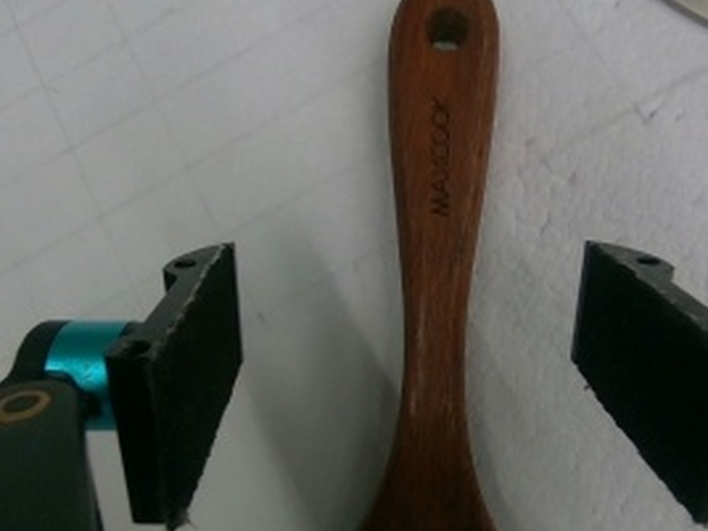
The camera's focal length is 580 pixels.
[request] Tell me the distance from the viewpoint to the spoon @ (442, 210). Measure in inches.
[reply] The depth of the spoon @ (442, 210) is 4.4 inches.
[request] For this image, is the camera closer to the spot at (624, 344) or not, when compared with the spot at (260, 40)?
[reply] yes
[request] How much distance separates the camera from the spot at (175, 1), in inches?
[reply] Looking through the camera, the spot at (175, 1) is about 5.6 inches away.
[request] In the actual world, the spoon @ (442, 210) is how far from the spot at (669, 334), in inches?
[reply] In the real scene, the spoon @ (442, 210) and the spot at (669, 334) are separated by 2.0 inches, point to point.
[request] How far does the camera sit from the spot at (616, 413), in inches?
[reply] The picture puts the spot at (616, 413) at a depth of 3.3 inches.
